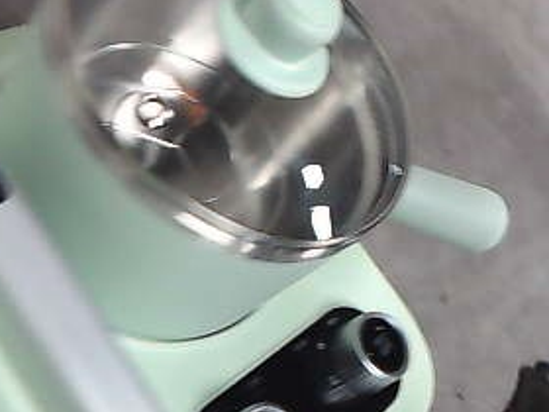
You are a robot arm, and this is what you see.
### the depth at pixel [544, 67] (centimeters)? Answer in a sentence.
The depth of pixel [544, 67] is 77.8 cm.

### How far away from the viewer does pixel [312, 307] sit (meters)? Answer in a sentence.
Measured from the camera, pixel [312, 307] is 0.422 m away.

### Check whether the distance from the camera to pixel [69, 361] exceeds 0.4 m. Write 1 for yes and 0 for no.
0

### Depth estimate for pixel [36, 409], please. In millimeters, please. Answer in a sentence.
Pixel [36, 409] appears at a camera distance of 289 mm.

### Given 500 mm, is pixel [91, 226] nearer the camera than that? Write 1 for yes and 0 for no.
1

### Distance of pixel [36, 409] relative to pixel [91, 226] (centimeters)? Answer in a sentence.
Pixel [91, 226] and pixel [36, 409] sit about 6.5 cm from each other.

